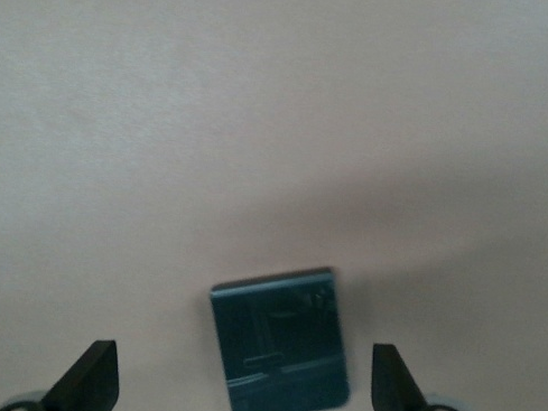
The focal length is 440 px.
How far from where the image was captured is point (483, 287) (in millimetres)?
264

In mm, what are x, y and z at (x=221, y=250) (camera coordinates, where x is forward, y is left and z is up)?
(260, 31, -27)

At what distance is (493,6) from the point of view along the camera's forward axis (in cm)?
24.2

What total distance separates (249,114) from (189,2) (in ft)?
0.233

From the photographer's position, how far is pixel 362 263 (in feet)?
0.858

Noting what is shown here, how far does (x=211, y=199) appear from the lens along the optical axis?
25.7cm

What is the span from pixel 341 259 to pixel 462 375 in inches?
4.25

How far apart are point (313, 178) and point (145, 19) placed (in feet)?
0.433

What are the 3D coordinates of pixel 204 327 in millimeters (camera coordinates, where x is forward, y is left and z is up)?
(266, 42, -74)

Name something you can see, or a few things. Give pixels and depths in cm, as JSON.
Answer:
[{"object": "small black phone", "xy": [280, 344], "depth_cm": 25.0}]

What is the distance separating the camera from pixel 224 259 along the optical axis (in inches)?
10.28

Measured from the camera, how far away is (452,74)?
9.73 inches

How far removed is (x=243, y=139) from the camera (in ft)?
0.827

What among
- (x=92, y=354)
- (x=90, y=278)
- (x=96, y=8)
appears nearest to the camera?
(x=92, y=354)

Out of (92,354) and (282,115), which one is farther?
(282,115)

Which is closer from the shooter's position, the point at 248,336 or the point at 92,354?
the point at 92,354

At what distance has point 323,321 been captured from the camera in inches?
9.81

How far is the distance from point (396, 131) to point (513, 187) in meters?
0.079
